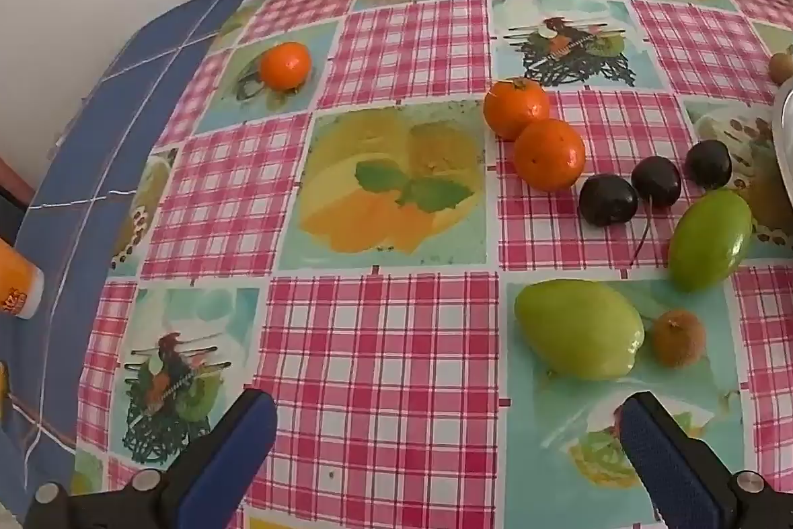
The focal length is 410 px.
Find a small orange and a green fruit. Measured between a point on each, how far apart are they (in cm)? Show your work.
Small orange: pixel (547, 153), depth ≈ 19.0 cm
Green fruit: pixel (580, 326), depth ≈ 15.0 cm
Gap in the image plane ≈ 7.8 cm
Depth gap = 19.0 - 15.0 = 4.0 cm
Total distance = √(gap in the image plane² + depth gap²) = √(7.8² + 4.0²) = 8.8 cm
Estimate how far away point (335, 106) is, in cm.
26.6
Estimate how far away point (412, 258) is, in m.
0.210
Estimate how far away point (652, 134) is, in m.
0.219
